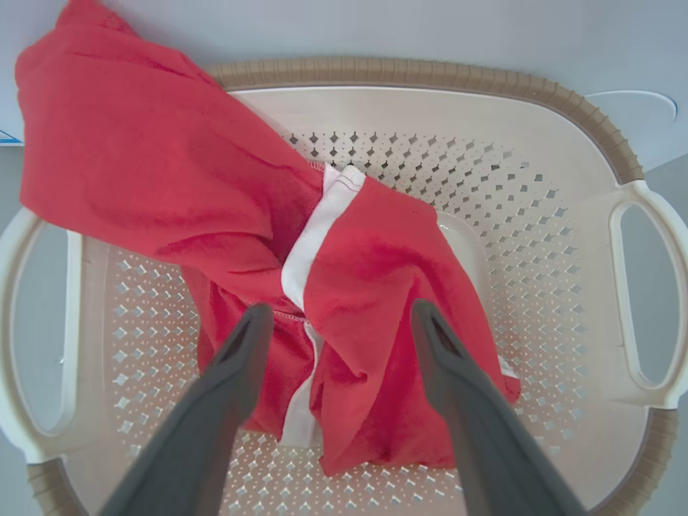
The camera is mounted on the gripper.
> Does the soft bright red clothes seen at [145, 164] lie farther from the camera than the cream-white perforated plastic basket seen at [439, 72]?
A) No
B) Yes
A) No
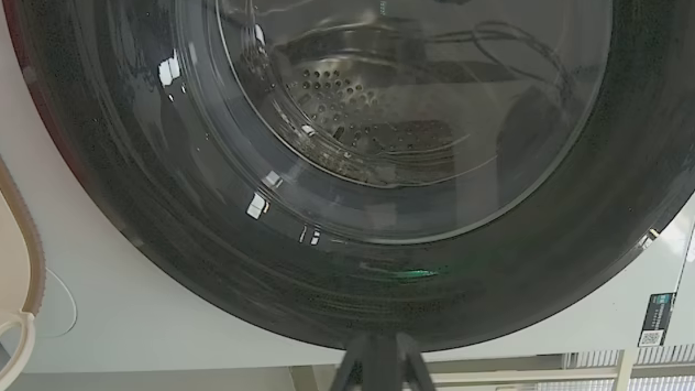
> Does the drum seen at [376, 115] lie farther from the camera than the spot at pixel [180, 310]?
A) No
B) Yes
A) No
